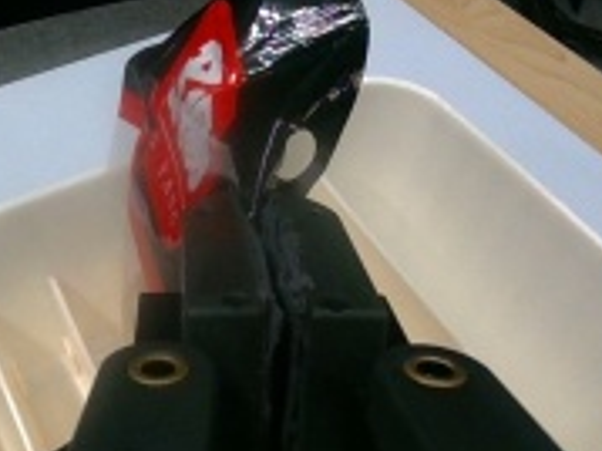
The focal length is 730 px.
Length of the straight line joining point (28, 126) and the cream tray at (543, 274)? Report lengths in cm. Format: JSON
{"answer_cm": 26.1}

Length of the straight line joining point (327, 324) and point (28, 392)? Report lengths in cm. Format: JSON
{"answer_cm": 22.0}

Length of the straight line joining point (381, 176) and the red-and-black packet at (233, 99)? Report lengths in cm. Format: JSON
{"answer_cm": 18.6}

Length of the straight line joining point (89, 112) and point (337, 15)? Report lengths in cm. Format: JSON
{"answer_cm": 30.0}

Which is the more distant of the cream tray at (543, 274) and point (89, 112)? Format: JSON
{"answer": "point (89, 112)"}

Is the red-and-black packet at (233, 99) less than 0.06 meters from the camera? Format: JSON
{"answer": false}

